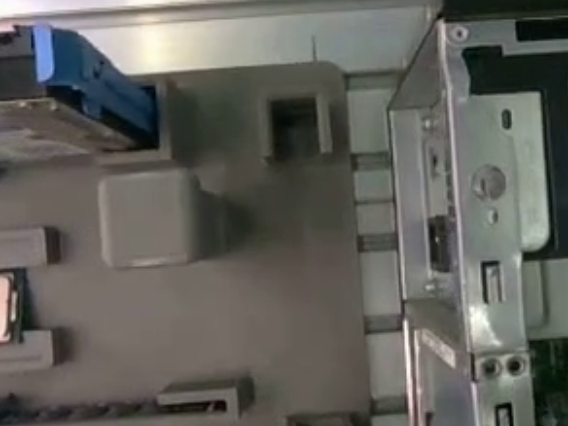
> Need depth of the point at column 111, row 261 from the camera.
It's roughly 9.3 inches from the lens.
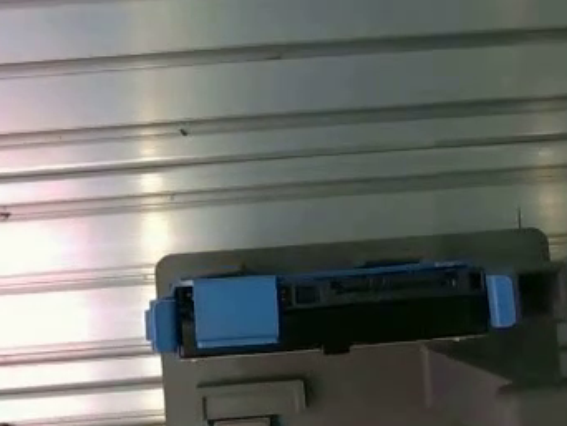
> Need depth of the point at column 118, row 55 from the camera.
It's roughly 14.6 inches from the lens.
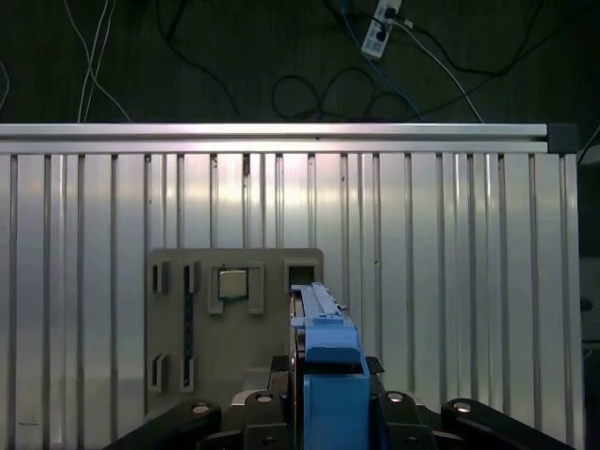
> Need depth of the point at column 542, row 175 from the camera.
It's roughly 18.3 inches from the lens.
